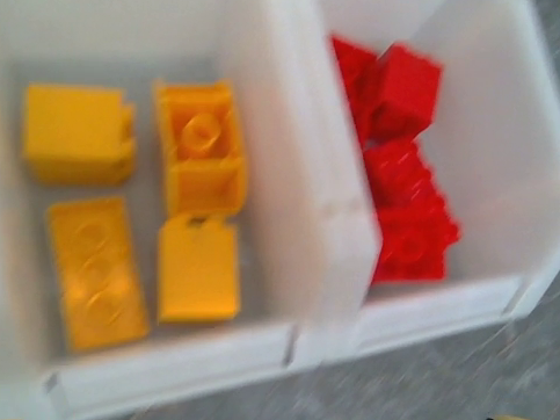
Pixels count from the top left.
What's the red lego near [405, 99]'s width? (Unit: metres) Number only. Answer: 0.032
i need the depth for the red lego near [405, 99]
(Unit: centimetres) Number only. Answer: 23.1
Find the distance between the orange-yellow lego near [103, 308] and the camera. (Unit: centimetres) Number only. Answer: 19.2
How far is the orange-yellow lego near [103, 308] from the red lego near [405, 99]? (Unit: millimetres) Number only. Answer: 179
